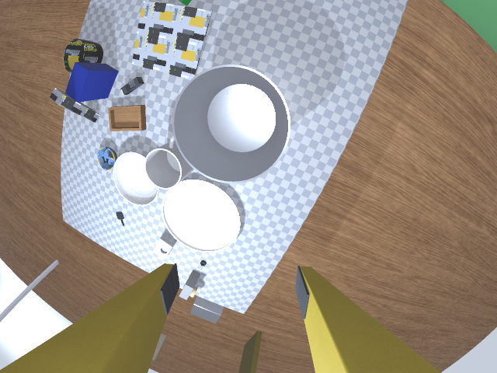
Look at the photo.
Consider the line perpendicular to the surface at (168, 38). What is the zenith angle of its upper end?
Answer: Roughly 13°
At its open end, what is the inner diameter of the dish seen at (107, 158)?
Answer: Roughly 61 millimetres
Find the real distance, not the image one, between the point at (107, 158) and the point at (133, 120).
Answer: Roughly 149 millimetres
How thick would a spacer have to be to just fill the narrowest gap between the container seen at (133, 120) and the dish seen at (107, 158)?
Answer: Roughly 46 millimetres
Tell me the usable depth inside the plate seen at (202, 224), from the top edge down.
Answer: Roughly 16 millimetres
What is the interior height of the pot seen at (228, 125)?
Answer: Roughly 117 millimetres
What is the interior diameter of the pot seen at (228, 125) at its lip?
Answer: Roughly 201 millimetres
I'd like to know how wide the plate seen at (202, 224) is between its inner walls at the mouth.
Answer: Roughly 204 millimetres
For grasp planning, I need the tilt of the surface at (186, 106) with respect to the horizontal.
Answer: Roughly 79°
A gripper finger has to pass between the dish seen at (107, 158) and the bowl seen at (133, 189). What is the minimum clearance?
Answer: Roughly 14 millimetres
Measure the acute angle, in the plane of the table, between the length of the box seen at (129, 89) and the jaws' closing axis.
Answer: Roughly 23°
